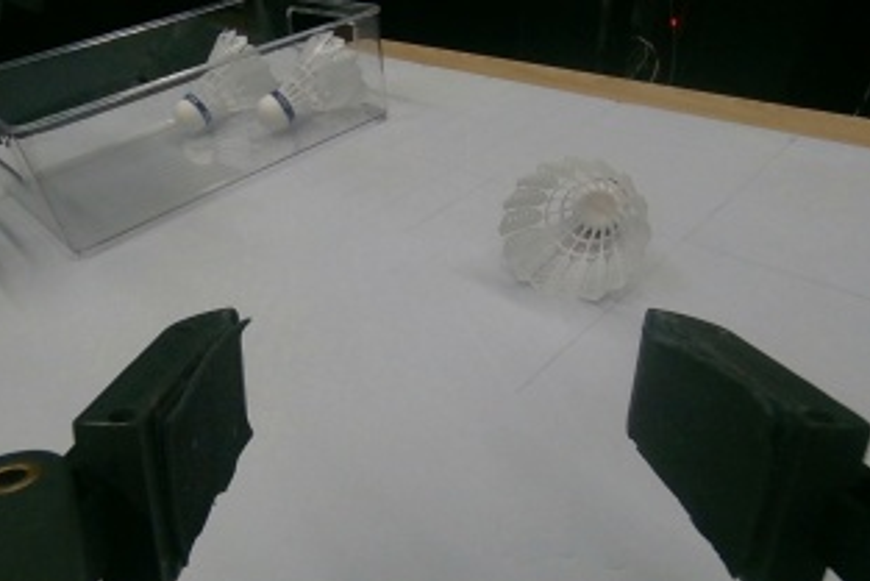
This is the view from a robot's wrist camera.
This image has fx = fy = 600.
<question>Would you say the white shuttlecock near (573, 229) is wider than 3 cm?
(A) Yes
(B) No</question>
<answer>A</answer>
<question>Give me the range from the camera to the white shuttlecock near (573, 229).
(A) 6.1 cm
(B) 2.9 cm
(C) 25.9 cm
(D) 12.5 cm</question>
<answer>C</answer>
